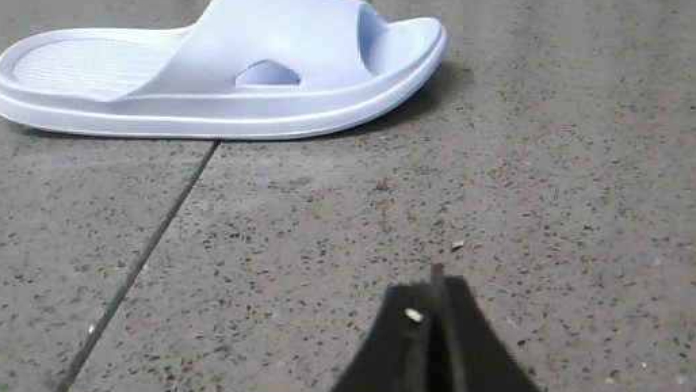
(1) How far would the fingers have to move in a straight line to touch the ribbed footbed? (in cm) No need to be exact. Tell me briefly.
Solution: About 30 centimetres straight-line.
